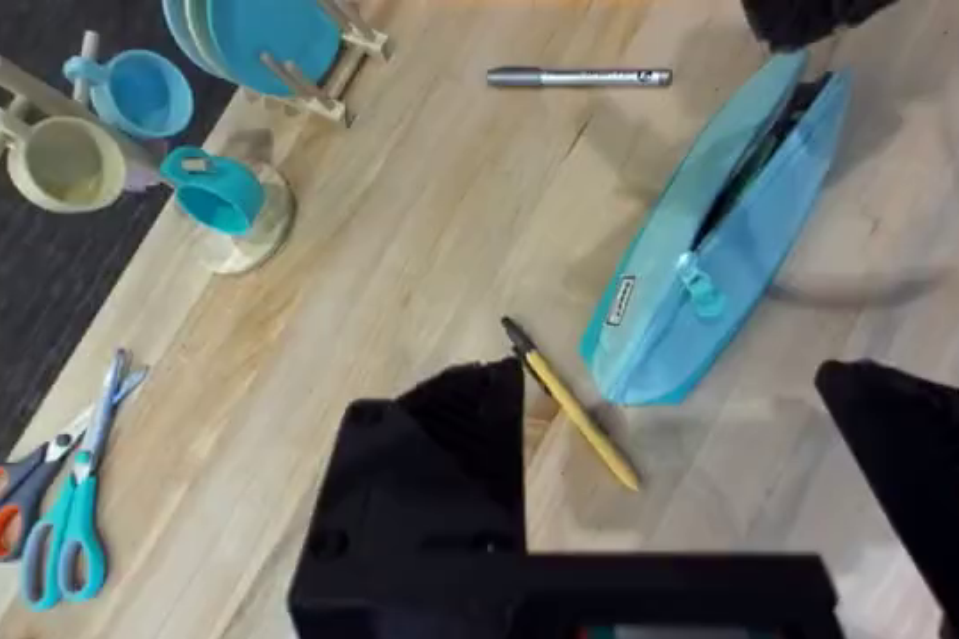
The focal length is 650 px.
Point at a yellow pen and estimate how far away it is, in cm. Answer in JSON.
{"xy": [575, 408], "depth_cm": 42.9}
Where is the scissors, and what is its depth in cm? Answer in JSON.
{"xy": [61, 509], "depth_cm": 52.3}
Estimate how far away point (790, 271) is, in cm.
42.1
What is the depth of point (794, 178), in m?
0.364
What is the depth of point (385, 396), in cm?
48.0
